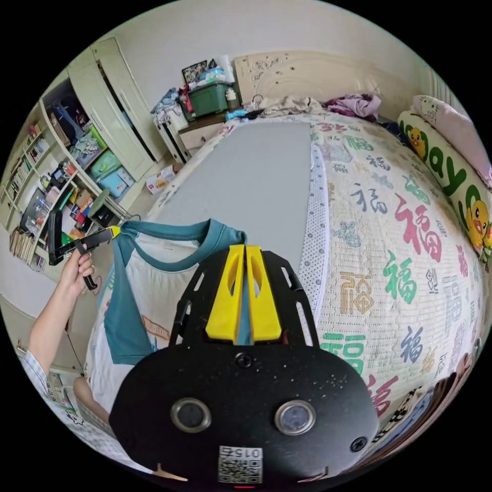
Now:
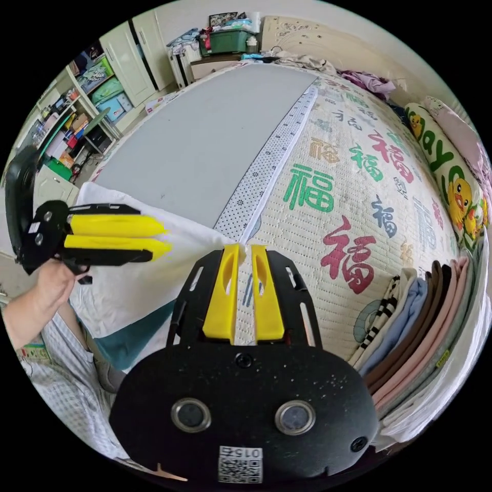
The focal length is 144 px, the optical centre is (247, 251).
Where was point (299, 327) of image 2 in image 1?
on the gripper
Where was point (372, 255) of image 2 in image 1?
[392, 390]
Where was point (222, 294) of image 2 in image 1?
moved
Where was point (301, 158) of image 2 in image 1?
[332, 321]
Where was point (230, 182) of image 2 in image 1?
hidden
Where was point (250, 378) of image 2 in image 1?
on the gripper
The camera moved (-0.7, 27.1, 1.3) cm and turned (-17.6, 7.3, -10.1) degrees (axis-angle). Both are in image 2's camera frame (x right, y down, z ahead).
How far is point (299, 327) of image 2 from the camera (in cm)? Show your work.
Match in image 1: it moves with the camera, so can't triangulate
Depth: about 6.1 cm
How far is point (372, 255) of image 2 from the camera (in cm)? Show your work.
Match in image 1: (392, 390)
Lens distortion: too large to triangulate
Depth: about 20.7 cm
